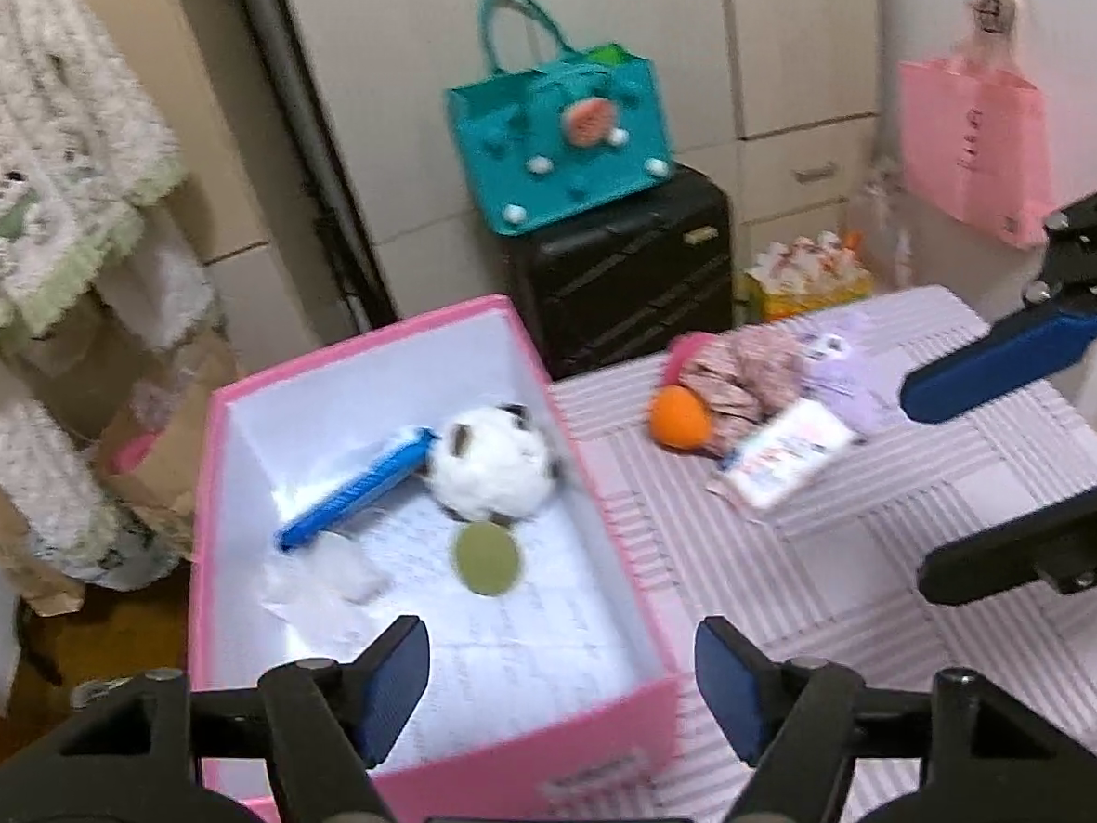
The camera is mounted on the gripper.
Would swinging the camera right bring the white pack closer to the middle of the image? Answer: yes
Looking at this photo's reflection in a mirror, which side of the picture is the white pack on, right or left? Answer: left
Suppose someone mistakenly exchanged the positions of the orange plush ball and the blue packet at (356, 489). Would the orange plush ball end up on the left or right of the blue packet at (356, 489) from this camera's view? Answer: left
